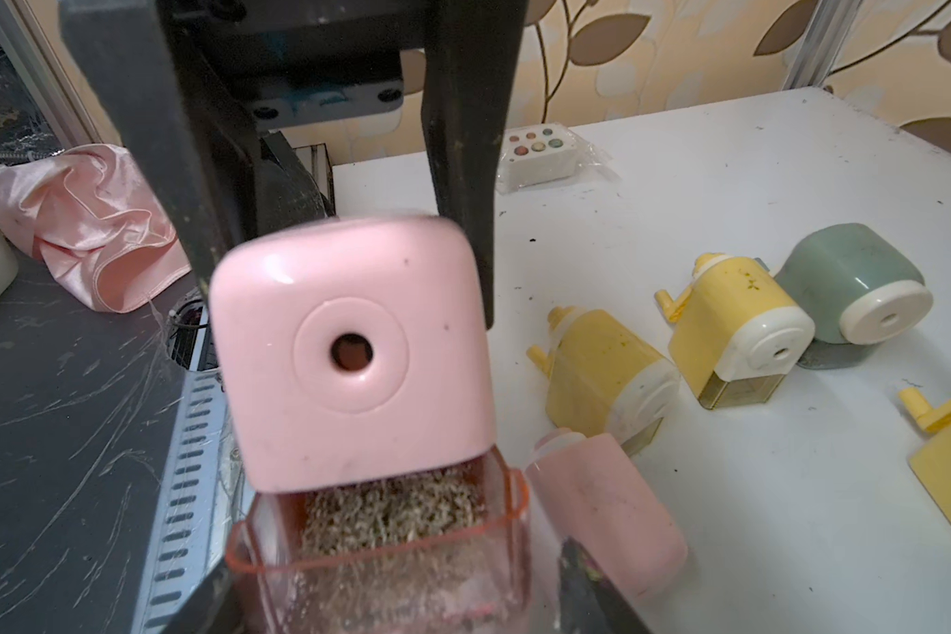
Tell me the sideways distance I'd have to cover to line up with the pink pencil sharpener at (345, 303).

Left by 12 mm.

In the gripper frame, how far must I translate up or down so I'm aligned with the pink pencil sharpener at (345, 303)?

Up by 53 mm.

